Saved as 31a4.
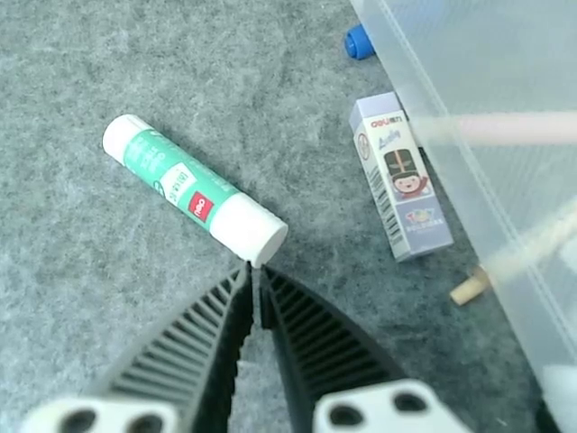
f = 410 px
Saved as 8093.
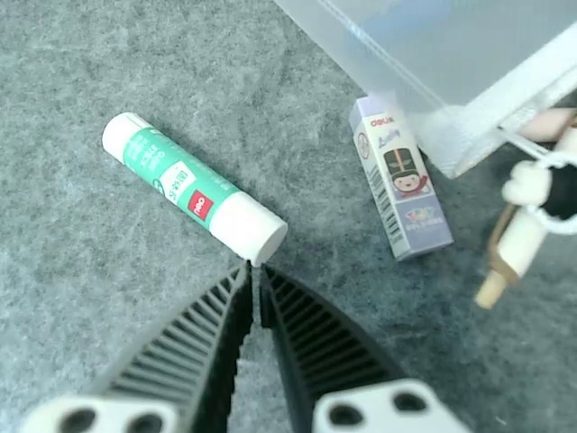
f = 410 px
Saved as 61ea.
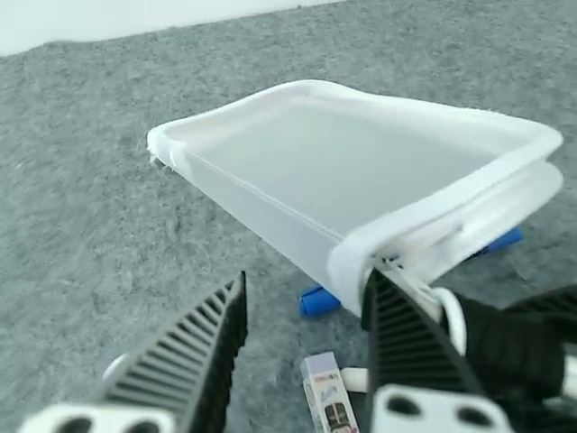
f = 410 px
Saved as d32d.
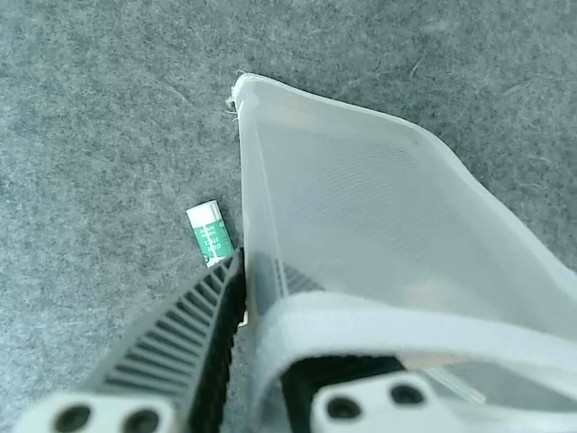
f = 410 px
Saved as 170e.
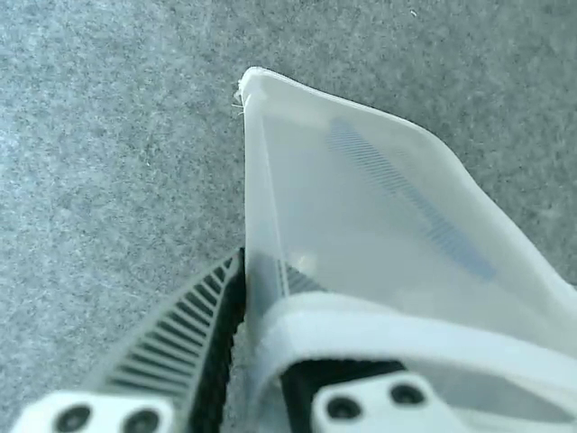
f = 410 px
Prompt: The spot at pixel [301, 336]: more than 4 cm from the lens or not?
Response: Yep.

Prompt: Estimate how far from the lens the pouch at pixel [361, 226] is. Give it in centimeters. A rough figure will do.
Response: Somewhere near 25 cm.

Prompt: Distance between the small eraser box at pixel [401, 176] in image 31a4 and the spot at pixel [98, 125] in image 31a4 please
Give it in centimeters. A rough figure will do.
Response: They're about 14 cm apart.

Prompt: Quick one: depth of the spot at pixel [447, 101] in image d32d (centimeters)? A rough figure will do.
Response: Roughly 26 cm.

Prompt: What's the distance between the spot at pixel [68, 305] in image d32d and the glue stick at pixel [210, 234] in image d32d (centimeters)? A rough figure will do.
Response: About 10 cm.

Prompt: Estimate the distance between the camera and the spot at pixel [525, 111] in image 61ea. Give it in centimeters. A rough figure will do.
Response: It's roughly 26 cm from the lens.

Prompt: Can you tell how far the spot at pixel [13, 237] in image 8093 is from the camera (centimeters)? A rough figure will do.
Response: The camera is 18 cm from the spot at pixel [13, 237] in image 8093.

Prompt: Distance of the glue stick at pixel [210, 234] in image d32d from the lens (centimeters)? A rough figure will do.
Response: 26 cm.

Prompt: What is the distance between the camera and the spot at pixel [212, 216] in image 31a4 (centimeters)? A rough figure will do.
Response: Looks like 16 cm.

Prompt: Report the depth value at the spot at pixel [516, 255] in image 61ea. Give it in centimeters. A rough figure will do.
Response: The depth is 22 cm.

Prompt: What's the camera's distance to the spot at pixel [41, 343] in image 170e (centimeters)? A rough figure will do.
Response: I'd say 24 cm.

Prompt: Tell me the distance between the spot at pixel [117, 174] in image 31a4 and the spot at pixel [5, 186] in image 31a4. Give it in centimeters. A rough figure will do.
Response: Roughly 5 cm.

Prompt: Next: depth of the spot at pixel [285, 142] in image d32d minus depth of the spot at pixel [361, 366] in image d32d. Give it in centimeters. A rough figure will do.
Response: By about 17 cm.

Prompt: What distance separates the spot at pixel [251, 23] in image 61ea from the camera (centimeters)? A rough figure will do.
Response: Roughly 32 cm.

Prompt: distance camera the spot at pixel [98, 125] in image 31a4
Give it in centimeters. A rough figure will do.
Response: The camera is 19 cm from the spot at pixel [98, 125] in image 31a4.

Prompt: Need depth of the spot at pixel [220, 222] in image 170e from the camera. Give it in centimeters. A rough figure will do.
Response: 25 cm or so.

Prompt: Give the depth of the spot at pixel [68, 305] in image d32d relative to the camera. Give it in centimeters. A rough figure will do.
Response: Roughly 25 cm.

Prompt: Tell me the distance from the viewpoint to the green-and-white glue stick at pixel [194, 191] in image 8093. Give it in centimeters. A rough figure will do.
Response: Estimated at 16 cm.

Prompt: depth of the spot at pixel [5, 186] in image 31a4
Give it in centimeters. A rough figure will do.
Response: 18 cm.

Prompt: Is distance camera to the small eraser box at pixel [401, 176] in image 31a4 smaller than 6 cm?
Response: Nope.

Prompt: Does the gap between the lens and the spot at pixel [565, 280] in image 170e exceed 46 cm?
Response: Nope.

